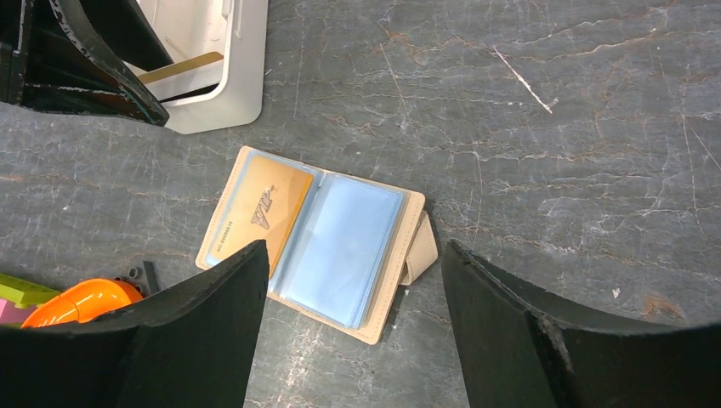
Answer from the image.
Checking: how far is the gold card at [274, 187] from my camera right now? about 28.1 cm
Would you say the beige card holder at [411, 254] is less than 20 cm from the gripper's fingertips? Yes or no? yes
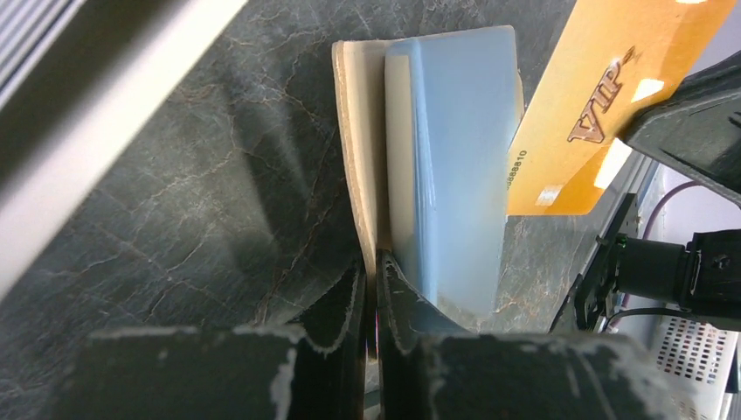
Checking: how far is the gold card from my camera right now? about 11.2 cm
